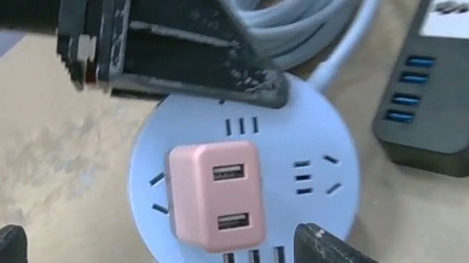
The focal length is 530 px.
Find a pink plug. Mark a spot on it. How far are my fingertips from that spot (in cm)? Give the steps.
Where the fingertips would meet: at (160, 233), depth ≈ 15.0 cm
Pink plug: at (214, 176), depth ≈ 20.7 cm
Forward = object depth - fingertip depth = 20.7 - 15.0 = 5.7 cm
Right of the fingertips ≈ 2.1 cm
Down from the fingertips ≈ -1.7 cm
Total distance = √(forward² + right² + down²) = √(5.7² + 2.1² + (-1.7)²) = 6.3 cm
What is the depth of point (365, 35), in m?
0.331
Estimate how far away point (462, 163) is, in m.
0.248
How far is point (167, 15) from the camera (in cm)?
21.9
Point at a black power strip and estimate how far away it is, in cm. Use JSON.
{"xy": [445, 92], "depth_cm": 25.2}
